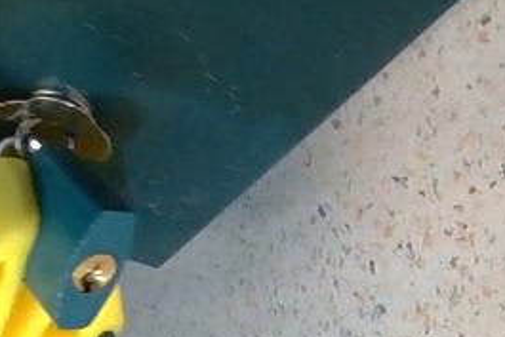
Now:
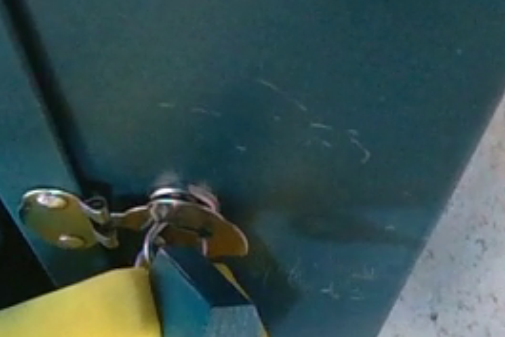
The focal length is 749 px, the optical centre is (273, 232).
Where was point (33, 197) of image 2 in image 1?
moved
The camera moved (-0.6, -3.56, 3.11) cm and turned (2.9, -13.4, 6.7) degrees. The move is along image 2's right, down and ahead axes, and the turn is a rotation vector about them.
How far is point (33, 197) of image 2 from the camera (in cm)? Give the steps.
Match in image 1: it moved, so can't triangulate
Depth by eye ≈ 11.7 cm
